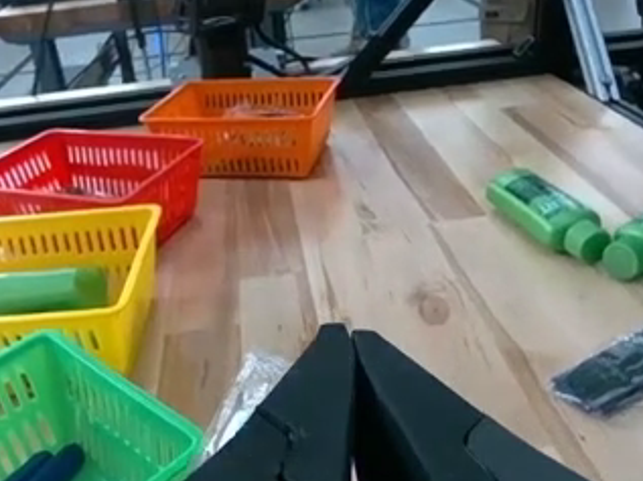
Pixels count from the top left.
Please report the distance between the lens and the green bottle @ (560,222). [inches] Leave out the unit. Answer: 18.3
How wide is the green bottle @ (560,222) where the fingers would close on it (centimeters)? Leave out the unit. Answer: 4.1
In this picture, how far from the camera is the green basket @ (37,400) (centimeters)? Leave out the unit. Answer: 33.1
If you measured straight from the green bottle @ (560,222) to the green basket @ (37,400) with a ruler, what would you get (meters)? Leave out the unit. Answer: 0.361
